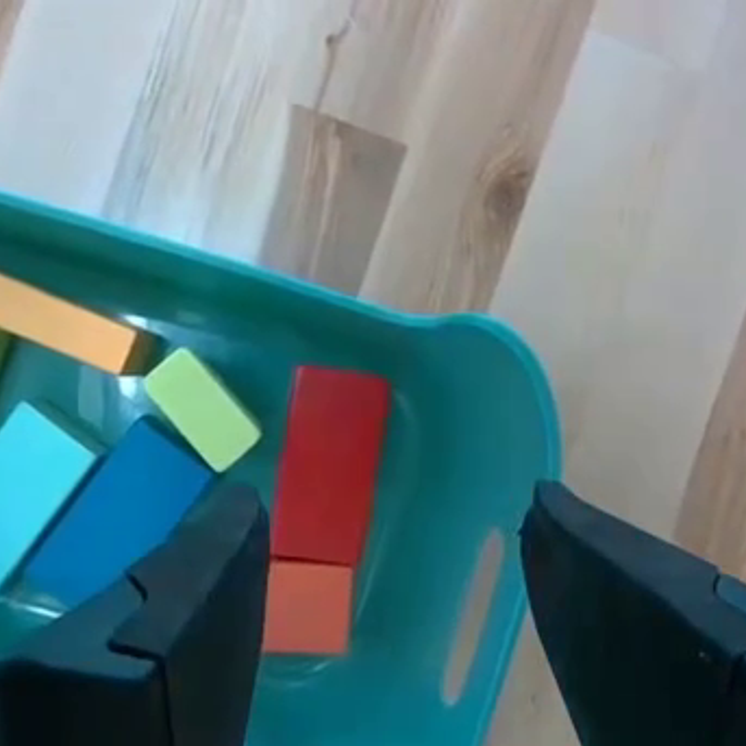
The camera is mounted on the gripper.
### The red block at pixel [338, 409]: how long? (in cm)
6.1 cm

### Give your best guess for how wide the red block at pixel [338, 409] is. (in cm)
2.9 cm

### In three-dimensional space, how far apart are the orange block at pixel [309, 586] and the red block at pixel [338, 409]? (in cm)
5.5 cm

